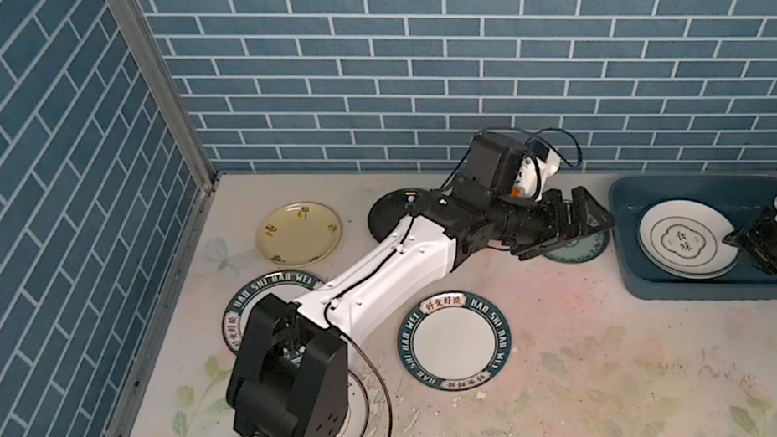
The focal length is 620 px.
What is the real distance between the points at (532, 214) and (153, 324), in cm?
73.5
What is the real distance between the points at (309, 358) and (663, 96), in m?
0.88
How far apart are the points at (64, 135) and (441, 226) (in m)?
0.59
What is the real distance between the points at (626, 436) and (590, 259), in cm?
31.8
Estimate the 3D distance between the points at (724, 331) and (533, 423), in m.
0.37
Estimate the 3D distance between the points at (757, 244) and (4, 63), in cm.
104.9
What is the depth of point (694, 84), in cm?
112.0
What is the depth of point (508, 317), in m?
1.03
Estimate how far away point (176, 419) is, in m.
0.92
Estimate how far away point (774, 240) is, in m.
0.93
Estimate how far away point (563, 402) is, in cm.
94.1
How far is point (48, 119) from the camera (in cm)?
82.3
